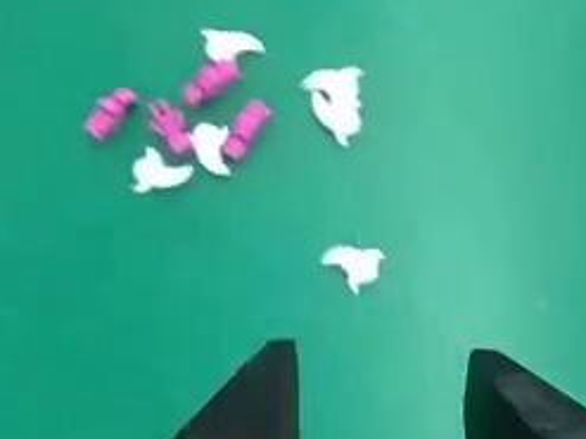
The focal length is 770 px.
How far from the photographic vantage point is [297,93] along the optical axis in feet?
1.494

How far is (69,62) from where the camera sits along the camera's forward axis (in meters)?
0.466

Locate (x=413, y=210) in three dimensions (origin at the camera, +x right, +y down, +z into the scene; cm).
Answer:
(6.9, -0.5, 43.6)

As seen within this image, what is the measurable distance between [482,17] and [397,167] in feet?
0.352

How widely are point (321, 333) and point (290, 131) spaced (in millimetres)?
118

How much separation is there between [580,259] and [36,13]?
1.152 feet

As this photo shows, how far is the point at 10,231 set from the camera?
1.452ft

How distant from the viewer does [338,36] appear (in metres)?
0.463

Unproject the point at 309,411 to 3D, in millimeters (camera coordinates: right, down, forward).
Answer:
(9, 104, 412)

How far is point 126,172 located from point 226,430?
0.384m

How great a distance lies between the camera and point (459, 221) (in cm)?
43.4

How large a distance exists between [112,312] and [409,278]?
0.166 m

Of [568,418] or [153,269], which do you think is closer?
[568,418]

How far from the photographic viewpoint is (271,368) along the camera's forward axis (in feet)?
0.314

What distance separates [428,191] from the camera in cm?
43.9

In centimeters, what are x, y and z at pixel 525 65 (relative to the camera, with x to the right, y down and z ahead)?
(13.8, -9.0, 45.5)

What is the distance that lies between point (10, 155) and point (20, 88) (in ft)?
0.135

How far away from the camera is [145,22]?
0.470 metres

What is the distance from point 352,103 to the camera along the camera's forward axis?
45.0cm

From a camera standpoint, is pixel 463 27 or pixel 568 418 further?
pixel 463 27
